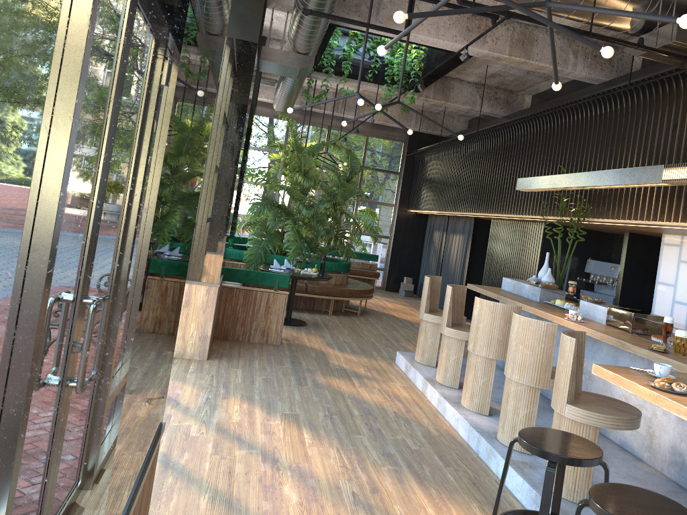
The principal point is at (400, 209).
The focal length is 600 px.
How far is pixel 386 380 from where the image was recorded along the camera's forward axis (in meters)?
6.31

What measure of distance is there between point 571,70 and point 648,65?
41.4 inches

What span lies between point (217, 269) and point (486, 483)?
11.1ft

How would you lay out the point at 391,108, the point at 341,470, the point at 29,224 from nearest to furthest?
the point at 29,224 → the point at 341,470 → the point at 391,108

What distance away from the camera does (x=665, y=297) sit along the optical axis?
695 cm

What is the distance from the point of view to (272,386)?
549 centimetres

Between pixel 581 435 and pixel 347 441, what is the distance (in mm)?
1732

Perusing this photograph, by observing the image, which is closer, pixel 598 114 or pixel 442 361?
pixel 442 361

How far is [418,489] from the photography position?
3788mm

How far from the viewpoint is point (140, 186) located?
1.24 m

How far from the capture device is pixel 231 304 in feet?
23.1

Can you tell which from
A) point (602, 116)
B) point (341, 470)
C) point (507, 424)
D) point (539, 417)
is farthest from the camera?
point (602, 116)

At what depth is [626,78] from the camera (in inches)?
296

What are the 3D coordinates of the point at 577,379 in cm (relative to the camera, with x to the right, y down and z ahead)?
(119, 114, 401)

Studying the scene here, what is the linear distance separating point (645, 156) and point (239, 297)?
15.7 feet

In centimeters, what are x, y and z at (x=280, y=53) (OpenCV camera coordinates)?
(-143, -186, 709)

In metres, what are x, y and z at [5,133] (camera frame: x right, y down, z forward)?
(-0.78, -0.15, 1.18)

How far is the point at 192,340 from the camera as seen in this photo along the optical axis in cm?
599

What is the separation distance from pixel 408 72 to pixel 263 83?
3708 mm

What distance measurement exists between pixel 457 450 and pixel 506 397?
0.58 metres

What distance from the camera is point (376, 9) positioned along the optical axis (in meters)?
7.15

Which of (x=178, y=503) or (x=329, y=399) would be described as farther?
(x=329, y=399)

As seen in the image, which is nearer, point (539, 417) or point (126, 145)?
point (126, 145)
